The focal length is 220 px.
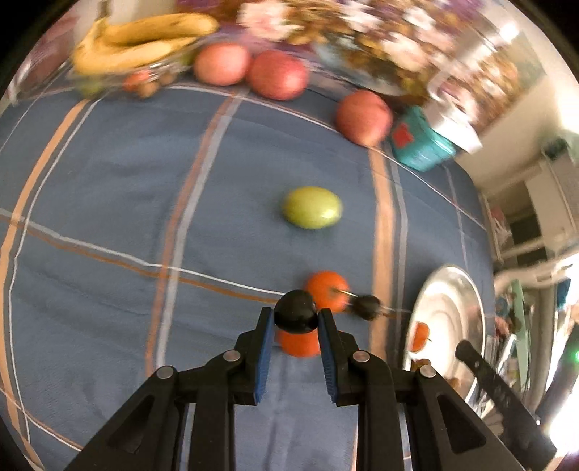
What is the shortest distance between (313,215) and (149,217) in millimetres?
142

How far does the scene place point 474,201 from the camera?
16.76 inches

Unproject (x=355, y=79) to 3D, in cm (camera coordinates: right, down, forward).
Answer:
(9.7, -27.0, 25.5)

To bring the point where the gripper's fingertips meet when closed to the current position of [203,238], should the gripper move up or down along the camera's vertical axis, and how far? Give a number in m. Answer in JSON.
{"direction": "up", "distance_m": 0.047}

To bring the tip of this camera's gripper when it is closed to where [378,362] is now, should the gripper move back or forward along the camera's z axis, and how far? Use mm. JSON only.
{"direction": "back", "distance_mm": 60}

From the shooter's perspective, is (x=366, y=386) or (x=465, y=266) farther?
(x=465, y=266)

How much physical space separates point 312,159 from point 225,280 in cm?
16.1

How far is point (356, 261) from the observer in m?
0.223

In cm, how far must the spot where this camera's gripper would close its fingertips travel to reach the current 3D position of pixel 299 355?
4.7

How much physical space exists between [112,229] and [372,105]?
315 mm

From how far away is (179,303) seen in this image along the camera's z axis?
154mm

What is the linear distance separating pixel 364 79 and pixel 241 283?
341mm

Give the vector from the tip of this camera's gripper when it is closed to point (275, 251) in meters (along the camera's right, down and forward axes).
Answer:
(-0.015, -0.037, 0.064)

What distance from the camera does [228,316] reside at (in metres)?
0.166

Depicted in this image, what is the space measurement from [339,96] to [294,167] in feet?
0.626

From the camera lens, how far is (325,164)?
0.785 feet

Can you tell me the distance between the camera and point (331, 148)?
0.251 m

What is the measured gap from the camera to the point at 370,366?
0.069 m

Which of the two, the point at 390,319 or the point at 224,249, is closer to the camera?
the point at 224,249

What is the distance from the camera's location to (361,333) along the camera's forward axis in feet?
0.675

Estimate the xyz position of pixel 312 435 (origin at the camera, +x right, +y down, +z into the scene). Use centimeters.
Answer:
(1.9, 17.3, 16.0)

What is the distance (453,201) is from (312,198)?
0.363 m

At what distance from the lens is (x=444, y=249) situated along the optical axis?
0.296 meters

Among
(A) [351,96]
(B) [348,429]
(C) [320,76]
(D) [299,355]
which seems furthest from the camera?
(C) [320,76]

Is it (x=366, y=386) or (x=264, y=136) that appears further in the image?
(x=264, y=136)

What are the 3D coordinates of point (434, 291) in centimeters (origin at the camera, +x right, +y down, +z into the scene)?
(19.6, 5.2, 25.9)

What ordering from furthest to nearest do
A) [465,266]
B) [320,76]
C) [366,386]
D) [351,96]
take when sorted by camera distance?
1. [465,266]
2. [320,76]
3. [351,96]
4. [366,386]
